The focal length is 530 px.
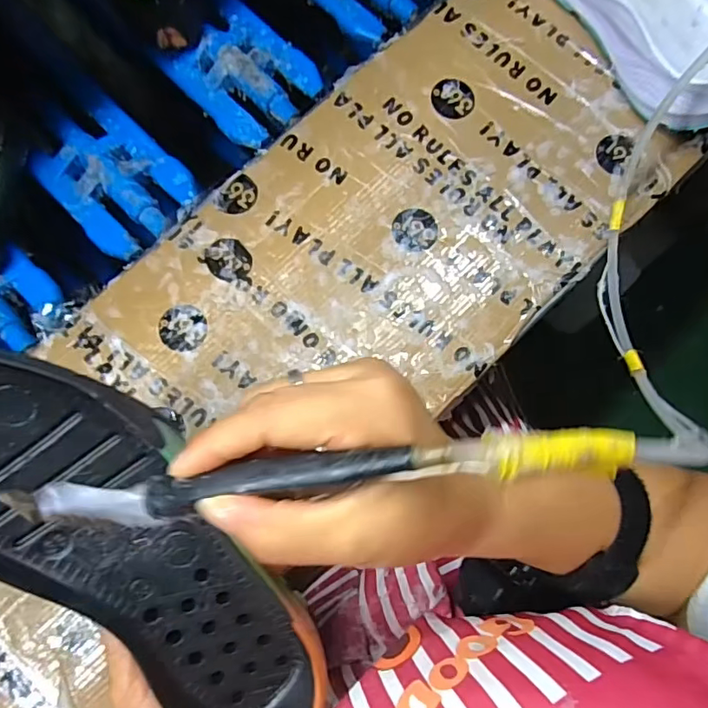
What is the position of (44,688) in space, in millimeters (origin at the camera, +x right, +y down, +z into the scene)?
(-201, 220, 340)

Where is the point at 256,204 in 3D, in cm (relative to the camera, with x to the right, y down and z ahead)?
(-7.0, -10.7, 42.3)

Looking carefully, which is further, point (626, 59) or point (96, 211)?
point (96, 211)

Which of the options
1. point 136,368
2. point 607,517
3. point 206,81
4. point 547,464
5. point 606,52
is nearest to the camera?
point 547,464

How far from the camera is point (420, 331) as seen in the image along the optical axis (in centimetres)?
38.8

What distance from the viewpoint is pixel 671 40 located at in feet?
1.360

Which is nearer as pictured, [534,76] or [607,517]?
[607,517]

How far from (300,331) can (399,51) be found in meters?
0.239

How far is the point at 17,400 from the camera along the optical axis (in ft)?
0.842

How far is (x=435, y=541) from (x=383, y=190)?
11.92 inches

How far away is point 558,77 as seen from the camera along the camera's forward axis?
1.442 feet

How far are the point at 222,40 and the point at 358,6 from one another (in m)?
0.123

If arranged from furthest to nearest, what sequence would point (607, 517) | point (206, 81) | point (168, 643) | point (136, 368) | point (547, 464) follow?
point (206, 81) → point (136, 368) → point (168, 643) → point (607, 517) → point (547, 464)

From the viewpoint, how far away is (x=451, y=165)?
1.388ft

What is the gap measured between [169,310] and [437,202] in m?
0.212

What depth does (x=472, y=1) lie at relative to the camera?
45.8cm

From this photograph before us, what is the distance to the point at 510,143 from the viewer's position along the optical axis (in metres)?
0.426

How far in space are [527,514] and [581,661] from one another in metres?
0.061

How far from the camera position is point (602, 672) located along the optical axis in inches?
7.13

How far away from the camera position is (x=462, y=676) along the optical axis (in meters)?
0.202

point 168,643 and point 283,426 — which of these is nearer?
point 283,426

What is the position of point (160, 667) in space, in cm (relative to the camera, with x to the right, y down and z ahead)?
(-9.8, 16.3, 26.4)

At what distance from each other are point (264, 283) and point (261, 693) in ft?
0.885
